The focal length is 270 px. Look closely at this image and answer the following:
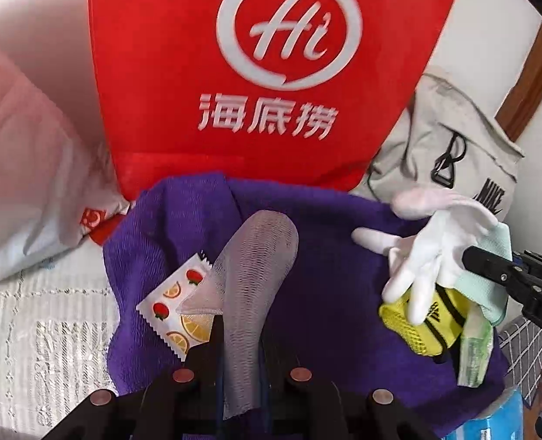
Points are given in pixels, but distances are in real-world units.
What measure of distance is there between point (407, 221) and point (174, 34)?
10.07 inches

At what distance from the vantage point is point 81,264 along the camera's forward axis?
0.533 feet

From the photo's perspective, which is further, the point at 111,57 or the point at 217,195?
the point at 217,195

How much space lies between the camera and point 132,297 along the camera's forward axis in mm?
129

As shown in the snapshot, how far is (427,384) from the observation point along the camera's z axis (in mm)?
171

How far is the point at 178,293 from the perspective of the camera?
14.7cm

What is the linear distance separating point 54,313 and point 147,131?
0.15 meters

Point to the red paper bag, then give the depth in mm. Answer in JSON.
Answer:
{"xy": [269, 67], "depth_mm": 143}

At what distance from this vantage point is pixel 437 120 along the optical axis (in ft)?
0.76

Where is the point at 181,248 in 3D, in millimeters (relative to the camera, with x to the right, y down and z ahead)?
(-59, 18, 170)

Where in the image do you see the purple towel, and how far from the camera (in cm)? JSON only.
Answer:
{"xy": [330, 258], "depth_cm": 22.3}

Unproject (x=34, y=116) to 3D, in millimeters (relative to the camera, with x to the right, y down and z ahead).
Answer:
(-138, -71, 105)

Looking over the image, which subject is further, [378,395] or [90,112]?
[90,112]

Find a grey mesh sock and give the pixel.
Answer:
[257, 267]

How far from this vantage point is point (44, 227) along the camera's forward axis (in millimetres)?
132

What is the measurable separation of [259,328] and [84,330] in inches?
5.18

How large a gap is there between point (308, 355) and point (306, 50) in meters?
0.20

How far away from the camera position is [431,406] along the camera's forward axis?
159 millimetres

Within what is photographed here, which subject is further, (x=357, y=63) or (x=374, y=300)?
(x=374, y=300)

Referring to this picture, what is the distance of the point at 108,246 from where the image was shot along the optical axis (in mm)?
137
